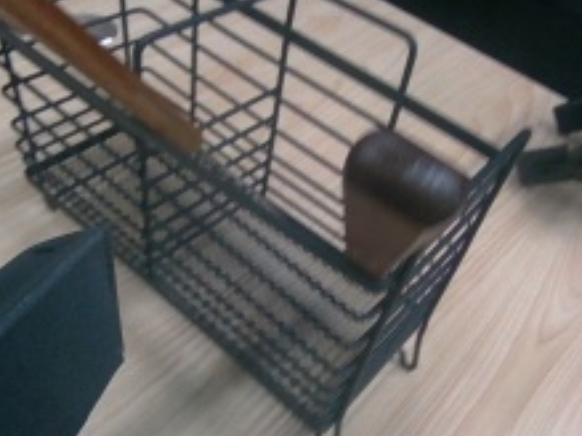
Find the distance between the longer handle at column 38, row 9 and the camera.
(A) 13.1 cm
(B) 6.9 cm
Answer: (A)
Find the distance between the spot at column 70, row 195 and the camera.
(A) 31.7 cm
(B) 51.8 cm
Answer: (A)
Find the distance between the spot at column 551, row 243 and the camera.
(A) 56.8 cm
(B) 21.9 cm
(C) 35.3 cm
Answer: (C)
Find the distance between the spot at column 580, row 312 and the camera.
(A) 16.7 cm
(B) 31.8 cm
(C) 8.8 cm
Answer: (B)
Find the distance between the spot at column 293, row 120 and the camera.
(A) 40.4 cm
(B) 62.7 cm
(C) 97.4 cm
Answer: (A)
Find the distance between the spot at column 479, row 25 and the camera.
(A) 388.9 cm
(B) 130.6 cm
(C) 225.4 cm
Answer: (B)
